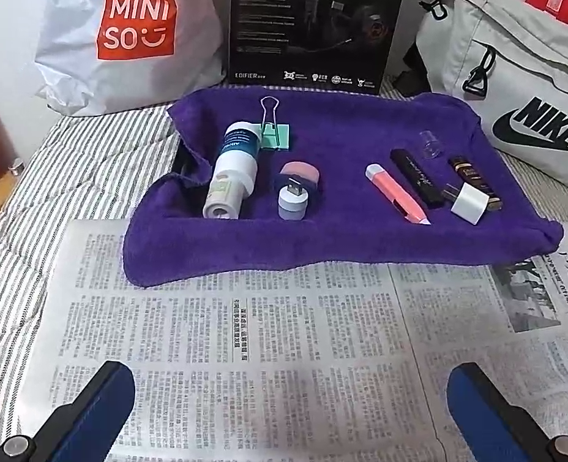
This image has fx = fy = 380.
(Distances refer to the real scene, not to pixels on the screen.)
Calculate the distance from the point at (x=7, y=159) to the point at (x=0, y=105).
13 centimeters
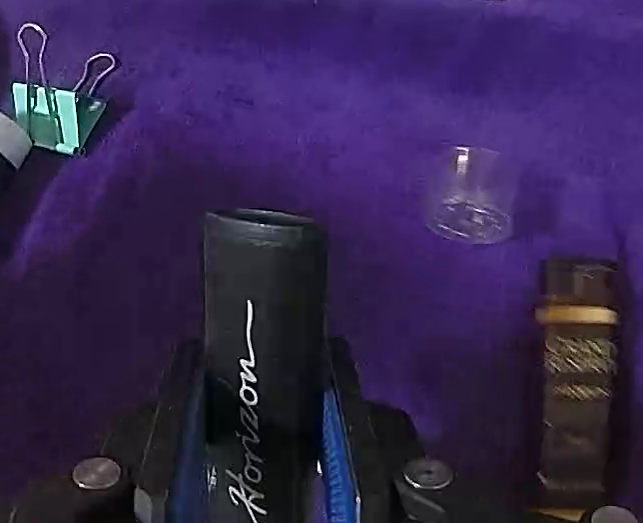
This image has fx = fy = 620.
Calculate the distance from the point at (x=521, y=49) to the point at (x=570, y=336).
9 centimeters
